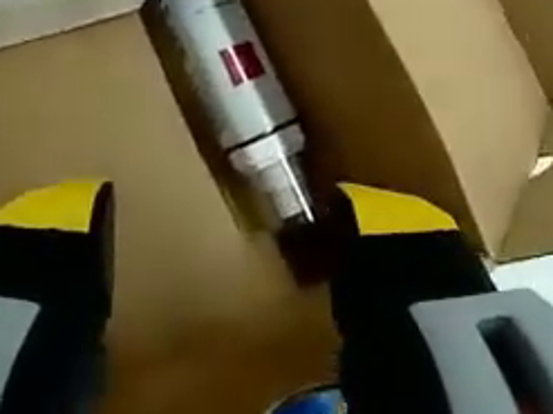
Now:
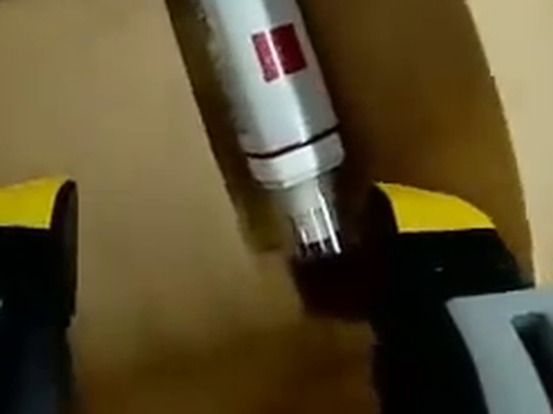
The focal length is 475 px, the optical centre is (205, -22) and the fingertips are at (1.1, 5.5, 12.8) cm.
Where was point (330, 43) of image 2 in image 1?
[283, 53]
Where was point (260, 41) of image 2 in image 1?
[226, 56]
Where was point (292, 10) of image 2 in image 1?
[248, 30]
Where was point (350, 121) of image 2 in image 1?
[305, 112]
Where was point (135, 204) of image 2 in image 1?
[139, 197]
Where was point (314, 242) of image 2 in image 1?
[292, 216]
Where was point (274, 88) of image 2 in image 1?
[240, 91]
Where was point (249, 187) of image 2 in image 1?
[232, 177]
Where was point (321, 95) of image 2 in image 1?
[279, 93]
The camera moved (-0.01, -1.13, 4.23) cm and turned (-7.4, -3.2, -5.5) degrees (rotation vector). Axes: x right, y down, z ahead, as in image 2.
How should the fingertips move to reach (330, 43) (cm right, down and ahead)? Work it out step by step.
Match in image 1: (283, 53)
Lens distortion: small
Without the rotation = (283, 53) rotated by (7.4, 3.2, 5.5) degrees = (305, 0)
Shift in y = 0 - 43 = -43 px
Pixels from centre = 0 - (-22) = 22 px
Depth = (focal length * move down - pixels from centre * move ahead) / shift = (475 * (-1.13) - 22 * 4.23) / (-43) = (-536.75 - 93.06) / (-43) = -629.81 / (-43) = 14.6 cm
Right of the camera ≈ 4.0 cm
Down from the camera ≈ 2.1 cm
Offset = (right, down, depth) - fingertips = (4.0, 2.1, 14.6) - (1.1, 5.5, 12.8) = (2.9, -3.4, 1.8) cm
Would closing now pinch that exact spot? no
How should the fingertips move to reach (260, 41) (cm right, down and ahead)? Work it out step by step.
Match in image 1: (226, 56)
Lens distortion: small
Without the rotation = (226, 56) rotated by (7.4, 3.2, 5.5) degrees = (248, -3)
Shift in y = -3 - 41 = -44 px
Pixels from centre = -3 - (-22) = 19 px
Depth = (focal length * move down - pixels from centre * move ahead) / shift = (475 * (-1.13) - 19 * 4.23) / (-44) = (-536.75 - 80.37) / (-44) = -617.12 / (-44) = 14.0 cm
Right of the camera = (x - centre x) * depth / focal length = (260 - 205) * 14.0 / 475 = 1.6 cm
Down from the camera = (y - centre y) * depth / focal length = (41 - (-22)) * 14.0 / 475 = 1.9 cm
Offset = (right, down, depth) - fingertips = (1.6, 1.9, 14.0) - (1.1, 5.5, 12.8) = (0.5, -3.6, 1.2) cm
Would closing now pinch that exact spot? no
